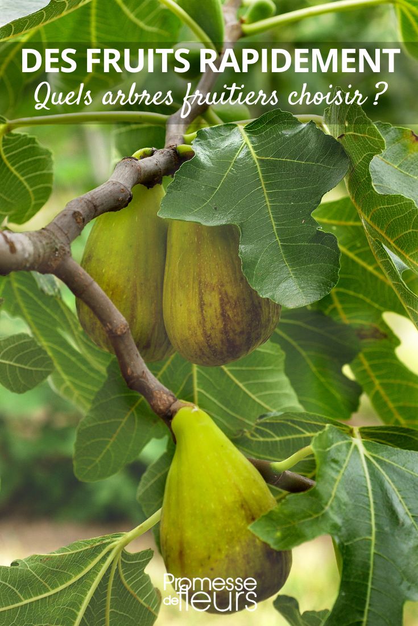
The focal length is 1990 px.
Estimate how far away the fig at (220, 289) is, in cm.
77.2
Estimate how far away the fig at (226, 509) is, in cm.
76.2
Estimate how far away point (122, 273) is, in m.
0.786
